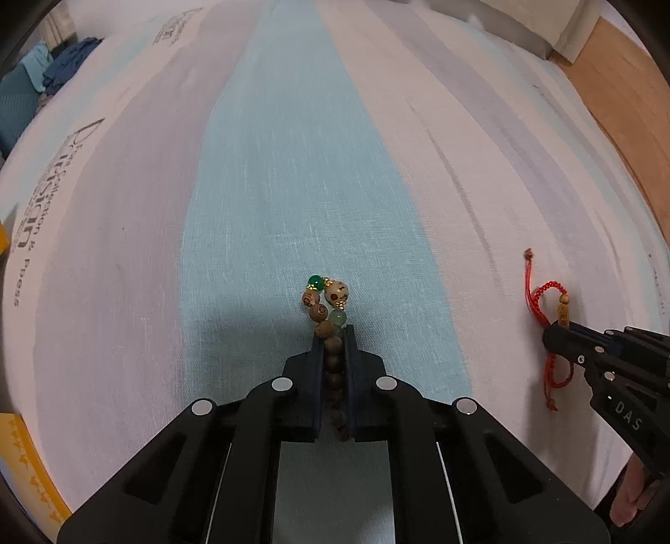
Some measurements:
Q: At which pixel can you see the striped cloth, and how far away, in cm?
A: (292, 167), 16 centimetres
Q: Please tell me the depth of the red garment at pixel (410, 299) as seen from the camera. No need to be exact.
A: I can't see the red garment here.
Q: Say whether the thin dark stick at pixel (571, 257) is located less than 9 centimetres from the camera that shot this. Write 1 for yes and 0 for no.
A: I can't answer that: there isn't a thin dark stick in the photo.
